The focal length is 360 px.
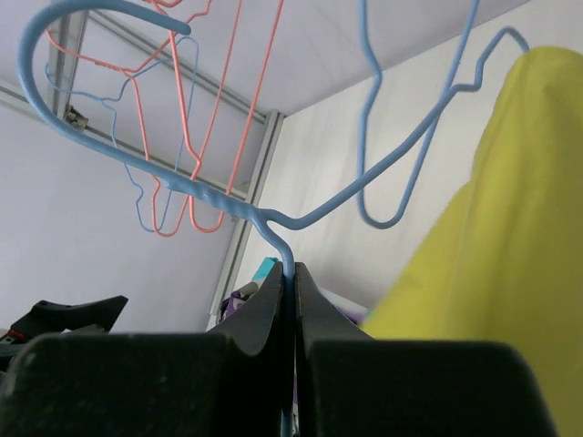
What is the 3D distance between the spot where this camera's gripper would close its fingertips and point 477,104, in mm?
499

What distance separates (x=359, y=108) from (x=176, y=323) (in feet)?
2.250

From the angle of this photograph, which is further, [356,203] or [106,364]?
[356,203]

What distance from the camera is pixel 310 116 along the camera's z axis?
936mm

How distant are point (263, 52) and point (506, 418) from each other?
0.889m

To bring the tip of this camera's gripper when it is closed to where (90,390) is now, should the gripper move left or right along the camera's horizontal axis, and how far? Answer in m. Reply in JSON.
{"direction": "left", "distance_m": 0.017}

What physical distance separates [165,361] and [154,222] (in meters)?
0.883

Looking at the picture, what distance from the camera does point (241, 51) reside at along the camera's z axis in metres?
0.834

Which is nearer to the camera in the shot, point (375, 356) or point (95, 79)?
point (375, 356)

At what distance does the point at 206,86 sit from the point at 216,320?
0.631 meters

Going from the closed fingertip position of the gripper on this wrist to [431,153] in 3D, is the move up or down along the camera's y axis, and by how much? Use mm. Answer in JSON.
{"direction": "up", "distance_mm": 123}

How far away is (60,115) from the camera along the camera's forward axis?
26.93 inches

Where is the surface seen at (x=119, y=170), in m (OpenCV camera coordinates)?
(-0.409, -0.116, 0.824)

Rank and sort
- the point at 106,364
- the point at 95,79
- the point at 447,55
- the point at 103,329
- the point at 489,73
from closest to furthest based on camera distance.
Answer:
1. the point at 106,364
2. the point at 103,329
3. the point at 489,73
4. the point at 447,55
5. the point at 95,79

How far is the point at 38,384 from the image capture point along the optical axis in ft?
0.103

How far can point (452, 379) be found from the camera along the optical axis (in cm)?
3.1

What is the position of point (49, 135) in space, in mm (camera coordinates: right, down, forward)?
(-518, -180, 741)

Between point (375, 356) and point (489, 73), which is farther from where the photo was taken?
point (489, 73)

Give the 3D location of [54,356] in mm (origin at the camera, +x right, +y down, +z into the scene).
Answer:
(-23, 13, 33)

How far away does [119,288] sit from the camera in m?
0.827

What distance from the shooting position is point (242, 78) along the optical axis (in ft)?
3.077

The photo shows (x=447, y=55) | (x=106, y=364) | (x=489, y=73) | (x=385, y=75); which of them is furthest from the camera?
(x=385, y=75)

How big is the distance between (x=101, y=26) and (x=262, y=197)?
56.0cm

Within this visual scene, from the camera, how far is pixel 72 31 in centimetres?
41.2

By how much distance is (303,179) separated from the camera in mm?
841

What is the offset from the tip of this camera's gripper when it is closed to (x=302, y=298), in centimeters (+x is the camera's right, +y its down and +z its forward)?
(0.3, 0.5, -5.1)

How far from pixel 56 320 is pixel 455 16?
757 millimetres
